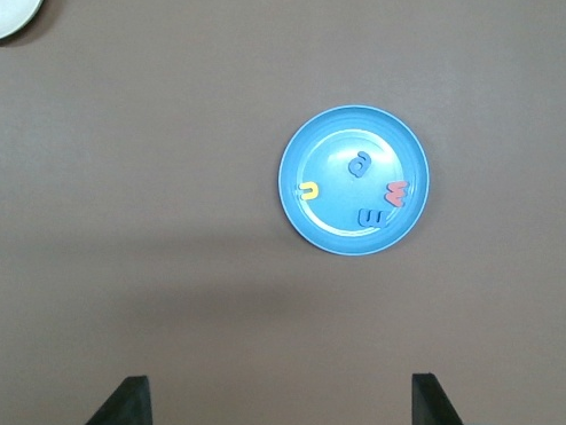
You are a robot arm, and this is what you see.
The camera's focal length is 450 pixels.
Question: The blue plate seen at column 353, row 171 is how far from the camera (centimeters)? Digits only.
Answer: 59.8

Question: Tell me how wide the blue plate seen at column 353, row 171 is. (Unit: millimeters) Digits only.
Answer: 198

